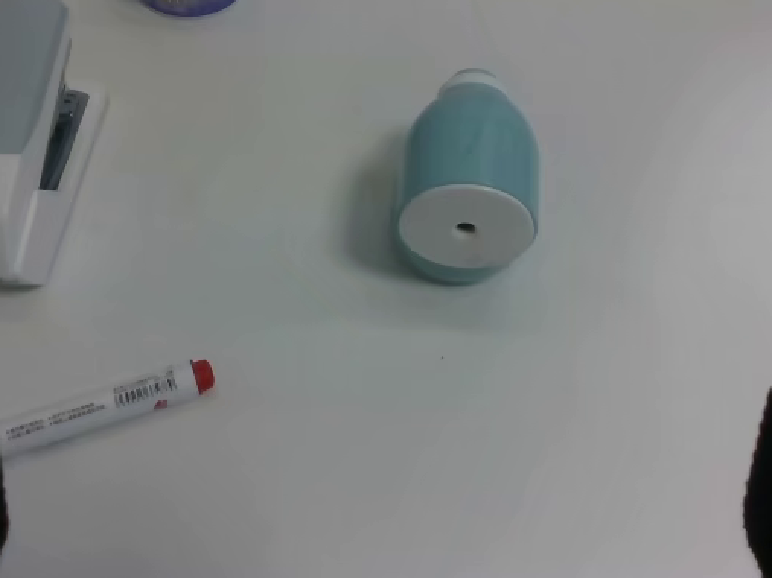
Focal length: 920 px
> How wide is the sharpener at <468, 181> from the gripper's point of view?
Around 5.8 cm
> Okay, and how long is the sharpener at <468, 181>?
Around 10.0 cm
